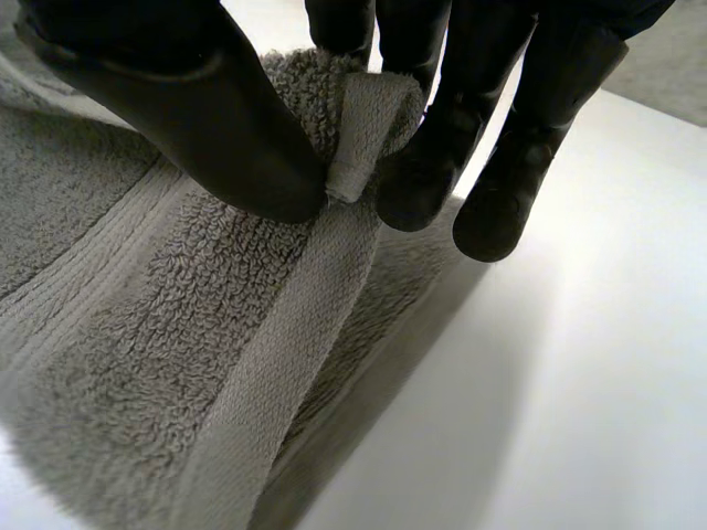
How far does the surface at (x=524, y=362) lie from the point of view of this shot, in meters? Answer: roughly 0.200 m
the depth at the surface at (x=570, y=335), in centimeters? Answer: roughly 21.7 cm
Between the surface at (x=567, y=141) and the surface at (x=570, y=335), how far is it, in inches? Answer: roughly 9.5 in
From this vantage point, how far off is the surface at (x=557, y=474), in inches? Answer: roughly 6.8 in
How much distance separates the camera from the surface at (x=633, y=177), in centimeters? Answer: roughly 36.4 cm
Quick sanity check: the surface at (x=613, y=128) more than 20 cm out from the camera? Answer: yes
